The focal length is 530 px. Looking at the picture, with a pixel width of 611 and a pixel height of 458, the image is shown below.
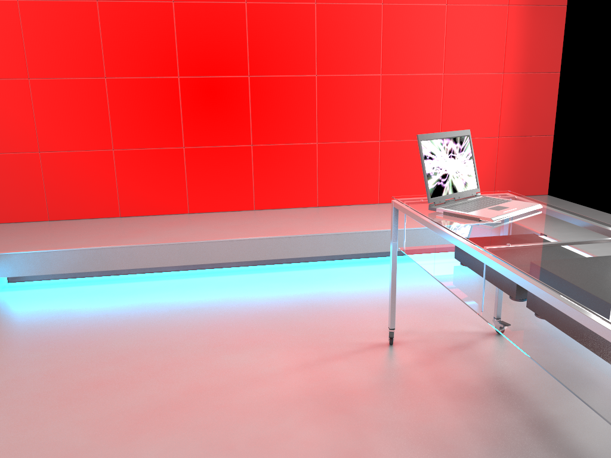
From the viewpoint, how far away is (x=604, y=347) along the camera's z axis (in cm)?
128

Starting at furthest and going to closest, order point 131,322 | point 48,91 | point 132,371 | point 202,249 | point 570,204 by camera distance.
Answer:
point 570,204, point 48,91, point 202,249, point 131,322, point 132,371

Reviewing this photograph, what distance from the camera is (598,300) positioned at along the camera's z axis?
45.1 inches

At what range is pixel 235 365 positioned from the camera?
228cm

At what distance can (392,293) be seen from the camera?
2.39m

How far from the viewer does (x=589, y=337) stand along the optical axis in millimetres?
1327

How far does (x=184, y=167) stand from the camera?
3.93m

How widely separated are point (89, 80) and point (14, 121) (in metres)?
0.59

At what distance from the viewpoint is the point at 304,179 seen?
13.5 feet

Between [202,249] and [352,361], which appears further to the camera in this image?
[202,249]

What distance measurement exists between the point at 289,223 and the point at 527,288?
2467 millimetres

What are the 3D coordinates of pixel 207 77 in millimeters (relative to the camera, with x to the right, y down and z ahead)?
(-701, -1092, 3805)

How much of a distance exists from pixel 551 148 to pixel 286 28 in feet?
7.84

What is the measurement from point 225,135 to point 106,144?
847 millimetres

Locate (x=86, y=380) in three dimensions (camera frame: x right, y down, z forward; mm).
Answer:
(-904, 623, 2180)

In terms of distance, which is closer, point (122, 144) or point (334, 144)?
point (122, 144)

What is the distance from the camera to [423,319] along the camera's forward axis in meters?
2.70

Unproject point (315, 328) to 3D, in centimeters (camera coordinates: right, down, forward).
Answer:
(5, 49, 262)

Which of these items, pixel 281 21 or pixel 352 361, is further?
pixel 281 21

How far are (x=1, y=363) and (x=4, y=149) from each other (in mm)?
1938

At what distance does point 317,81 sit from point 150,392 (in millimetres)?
2644

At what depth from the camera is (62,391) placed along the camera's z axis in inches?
82.7

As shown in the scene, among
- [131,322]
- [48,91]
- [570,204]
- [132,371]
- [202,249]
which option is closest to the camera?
[132,371]
